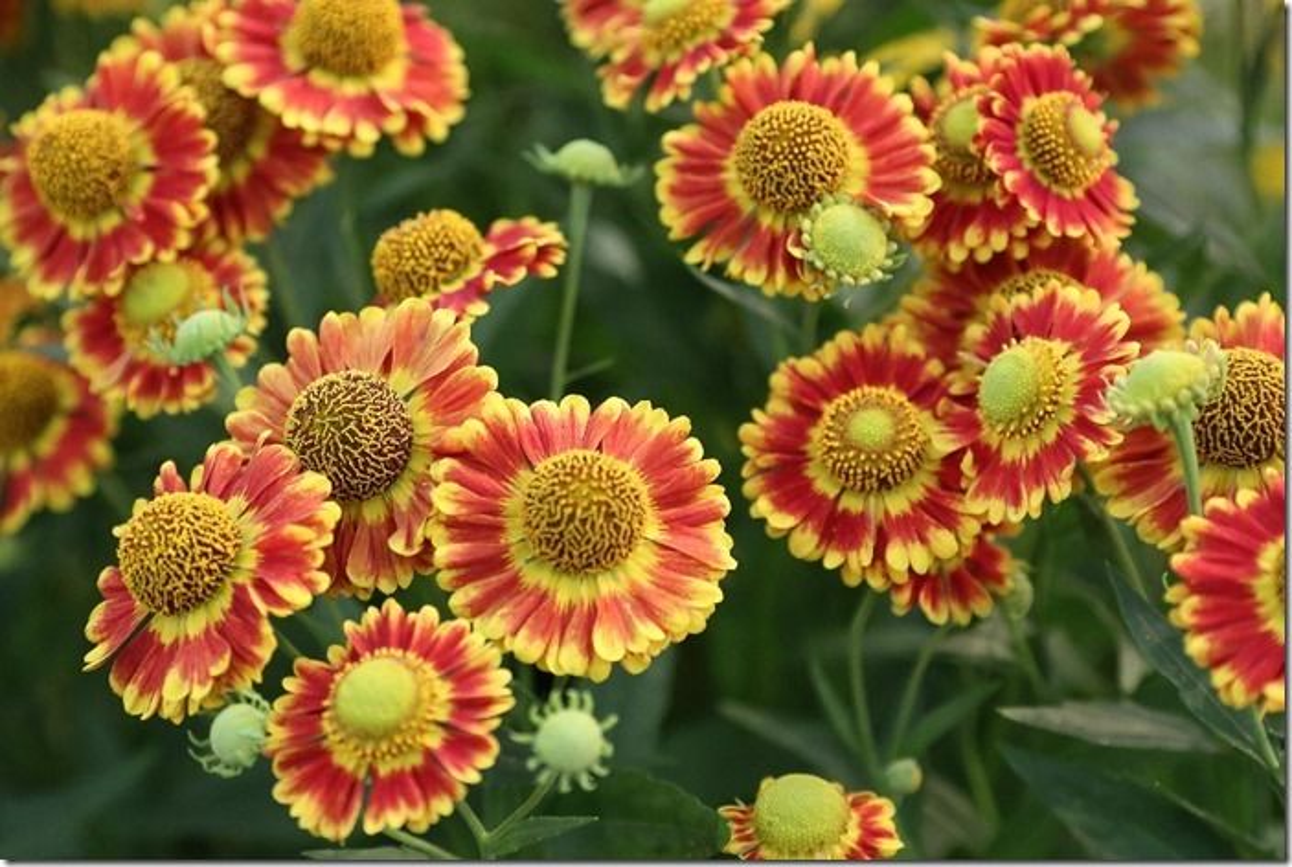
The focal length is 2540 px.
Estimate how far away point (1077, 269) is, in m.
0.444
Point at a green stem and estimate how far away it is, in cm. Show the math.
Location: (570, 285)
Opposite edges: (555, 399), (583, 184)
Apparent size = sqrt((583 - 555)^2 + (399 - 184)^2) = 217 px
Actual size ≈ 3.9 cm
Distance = focal length * actual size / apparent size = 2540 * 3.9 / 217 = 45.6 cm
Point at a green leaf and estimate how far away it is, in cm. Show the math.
Location: (1116, 726)
Opposite edges: (998, 709), (1215, 744)
Apparent size = sqrt((1215 - 998)^2 + (744 - 709)^2) = 220 px
Actual size ≈ 3.7 cm
Distance = focal length * actual size / apparent size = 2540 * 3.7 / 220 = 42.7 cm
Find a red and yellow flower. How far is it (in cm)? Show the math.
Location: (579, 531)
Opposite edges: (436, 480), (719, 579)
Apparent size = sqrt((719 - 436)^2 + (579 - 480)^2) = 300 px
Actual size ≈ 4.7 cm
Distance = focal length * actual size / apparent size = 2540 * 4.7 / 300 = 39.8 cm
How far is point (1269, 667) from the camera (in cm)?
37.4
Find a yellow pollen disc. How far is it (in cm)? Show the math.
Location: (351, 432)
Opposite edges: (307, 386), (394, 482)
Apparent size = sqrt((394 - 307)^2 + (482 - 386)^2) = 130 px
Actual size ≈ 2.1 cm
Distance = focal length * actual size / apparent size = 2540 * 2.1 / 130 = 41.0 cm
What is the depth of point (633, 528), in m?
0.402
